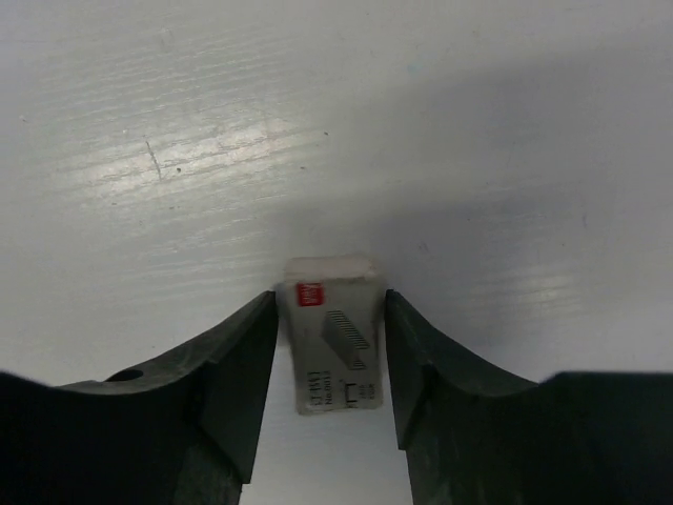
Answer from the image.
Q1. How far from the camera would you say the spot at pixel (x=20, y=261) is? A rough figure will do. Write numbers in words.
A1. Six inches.

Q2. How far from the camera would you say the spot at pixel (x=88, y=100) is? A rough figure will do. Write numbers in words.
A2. Five inches.

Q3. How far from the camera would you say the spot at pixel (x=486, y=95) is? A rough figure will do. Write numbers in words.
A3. Five inches.

